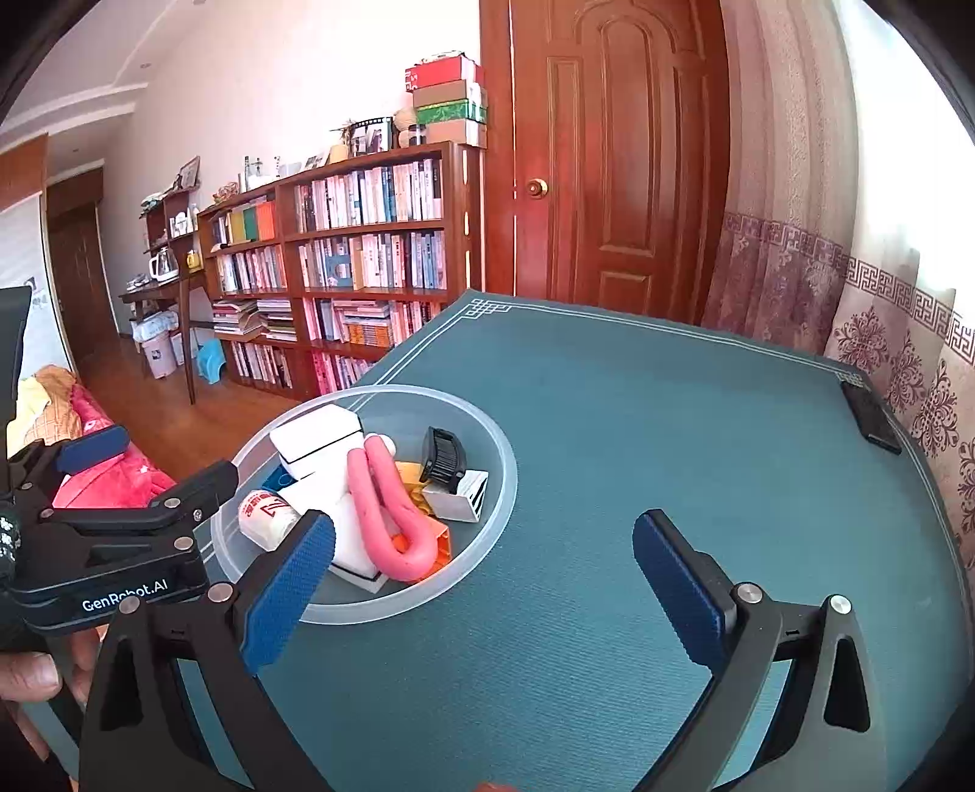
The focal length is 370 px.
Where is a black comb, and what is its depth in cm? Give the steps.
Pixel: (445, 460)
Edges: (423, 453), (465, 467)
Span in pixels = √((465 − 423)² + (467 − 453)²) = 44 px
Actual span ≈ 2.9 cm
Distance = focal length × actual span / span in pixels = 370 × 2.9 / 44 = 24.4 cm
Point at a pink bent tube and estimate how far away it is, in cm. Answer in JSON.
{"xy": [421, 529], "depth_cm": 18.7}
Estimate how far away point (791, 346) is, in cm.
53.0
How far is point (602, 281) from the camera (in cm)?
115.9
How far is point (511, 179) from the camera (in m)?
1.095
